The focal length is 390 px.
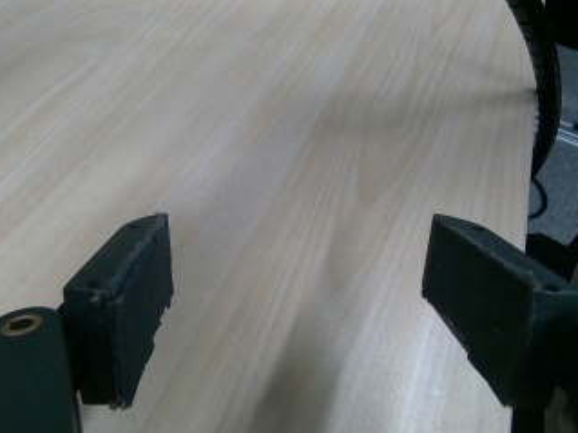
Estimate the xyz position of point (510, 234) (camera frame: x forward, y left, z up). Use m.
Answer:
(0.176, -0.096, -0.008)

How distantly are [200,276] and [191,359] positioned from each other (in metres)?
0.030

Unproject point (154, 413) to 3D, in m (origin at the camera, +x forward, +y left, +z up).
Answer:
(0.120, 0.042, -0.062)

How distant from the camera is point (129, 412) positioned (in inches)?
4.67

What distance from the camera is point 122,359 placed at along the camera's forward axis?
67 mm

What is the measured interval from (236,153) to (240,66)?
0.063m

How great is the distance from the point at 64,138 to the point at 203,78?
75 millimetres

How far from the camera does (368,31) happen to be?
24.7 centimetres

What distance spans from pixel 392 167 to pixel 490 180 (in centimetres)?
4.7

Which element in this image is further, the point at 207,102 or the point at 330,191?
the point at 207,102

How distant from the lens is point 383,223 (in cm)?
17.0

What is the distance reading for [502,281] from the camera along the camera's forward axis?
2.99 inches

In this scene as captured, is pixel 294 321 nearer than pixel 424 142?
Yes

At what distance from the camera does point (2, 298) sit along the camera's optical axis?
0.429ft

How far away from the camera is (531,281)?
7.0cm

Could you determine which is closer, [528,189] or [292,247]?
[292,247]

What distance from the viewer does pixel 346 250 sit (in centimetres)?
16.0

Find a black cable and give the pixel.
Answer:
[542,80]
